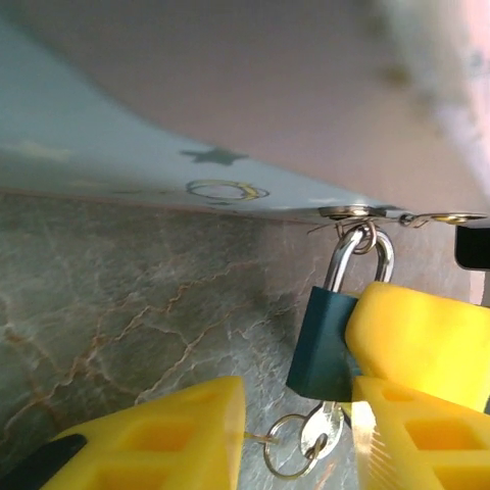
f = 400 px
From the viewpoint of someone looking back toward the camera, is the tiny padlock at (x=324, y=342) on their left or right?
Left
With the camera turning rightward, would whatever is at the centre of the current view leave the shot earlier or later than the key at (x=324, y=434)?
Earlier
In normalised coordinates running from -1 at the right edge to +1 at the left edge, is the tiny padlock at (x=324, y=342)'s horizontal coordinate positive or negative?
Negative
